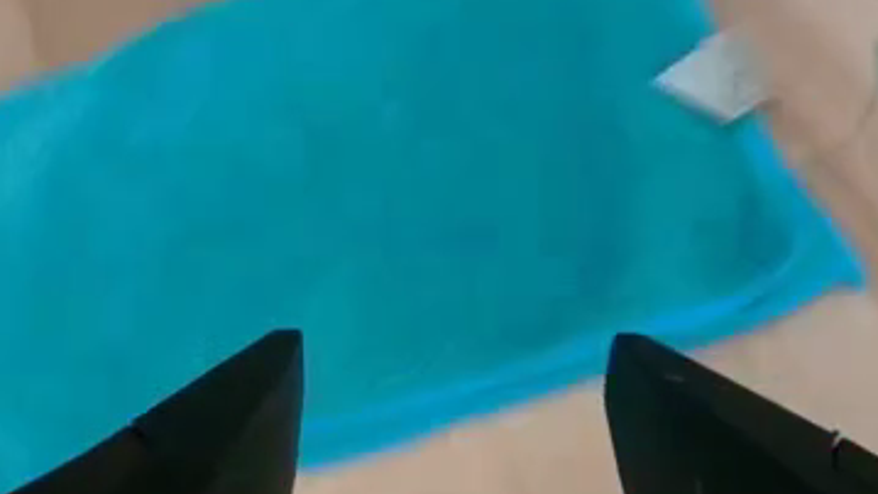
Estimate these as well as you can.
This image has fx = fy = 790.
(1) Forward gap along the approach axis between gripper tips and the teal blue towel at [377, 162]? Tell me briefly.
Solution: 11.8 cm in the pointing direction.
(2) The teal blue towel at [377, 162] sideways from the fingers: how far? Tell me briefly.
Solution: Maybe 1.3 cm to the left.
